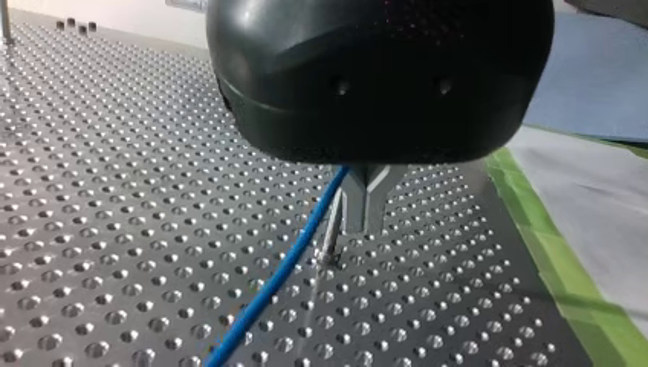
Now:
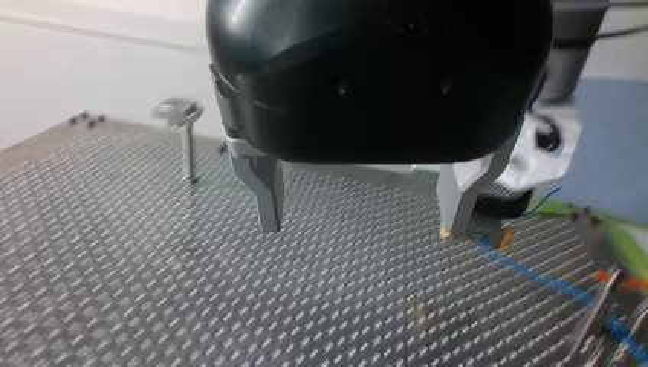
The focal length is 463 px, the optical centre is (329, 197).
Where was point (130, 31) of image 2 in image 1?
out of view
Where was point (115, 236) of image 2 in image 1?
out of view
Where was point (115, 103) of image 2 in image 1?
out of view
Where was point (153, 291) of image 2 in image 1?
out of view
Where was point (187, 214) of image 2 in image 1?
out of view
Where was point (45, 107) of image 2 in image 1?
out of view
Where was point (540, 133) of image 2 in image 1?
out of view
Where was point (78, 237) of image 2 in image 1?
out of view
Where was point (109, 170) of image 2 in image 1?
out of view
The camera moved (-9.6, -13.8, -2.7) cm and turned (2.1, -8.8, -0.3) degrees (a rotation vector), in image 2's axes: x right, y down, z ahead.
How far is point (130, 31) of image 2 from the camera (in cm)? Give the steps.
Match in image 1: out of view, so can't triangulate
Estimated depth: about 110.7 cm
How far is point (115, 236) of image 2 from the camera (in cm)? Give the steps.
Match in image 1: out of view, so can't triangulate
Estimated depth: about 48.8 cm
